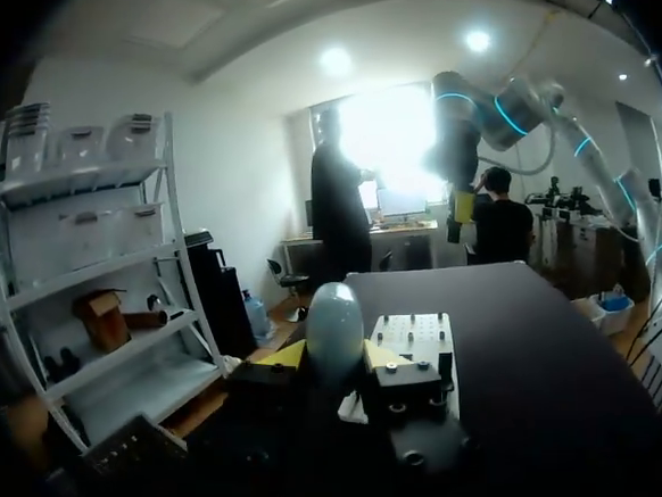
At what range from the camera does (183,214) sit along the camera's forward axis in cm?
166.7

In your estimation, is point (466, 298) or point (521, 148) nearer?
point (466, 298)

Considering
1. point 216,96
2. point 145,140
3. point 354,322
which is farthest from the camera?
point 216,96

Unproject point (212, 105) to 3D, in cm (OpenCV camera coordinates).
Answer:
(-118.4, -143.0, 185.8)

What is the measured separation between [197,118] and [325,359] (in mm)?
2393

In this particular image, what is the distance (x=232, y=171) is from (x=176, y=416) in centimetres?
216.1

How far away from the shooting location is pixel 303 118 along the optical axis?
3048 millimetres

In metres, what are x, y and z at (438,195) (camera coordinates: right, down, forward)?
(1.274, -0.640, 2.598)

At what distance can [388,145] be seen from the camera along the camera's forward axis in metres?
2.75

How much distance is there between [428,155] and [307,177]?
3033 millimetres

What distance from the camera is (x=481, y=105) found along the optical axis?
338mm

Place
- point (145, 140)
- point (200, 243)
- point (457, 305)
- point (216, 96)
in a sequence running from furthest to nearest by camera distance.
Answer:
point (216, 96)
point (200, 243)
point (145, 140)
point (457, 305)

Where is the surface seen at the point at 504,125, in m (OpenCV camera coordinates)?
(0.340, -0.245, 0.333)

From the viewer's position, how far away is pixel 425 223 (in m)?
2.29

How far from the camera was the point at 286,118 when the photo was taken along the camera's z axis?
2.99 meters

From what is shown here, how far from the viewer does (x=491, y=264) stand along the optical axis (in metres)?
0.71

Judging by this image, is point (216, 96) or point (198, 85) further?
point (216, 96)

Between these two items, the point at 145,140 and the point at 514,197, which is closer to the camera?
the point at 145,140

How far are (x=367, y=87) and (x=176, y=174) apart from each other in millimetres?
2442

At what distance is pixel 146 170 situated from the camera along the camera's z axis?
1.00m

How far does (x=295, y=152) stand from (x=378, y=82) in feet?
4.95

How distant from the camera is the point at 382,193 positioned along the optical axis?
8.235 ft

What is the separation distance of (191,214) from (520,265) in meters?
2.15
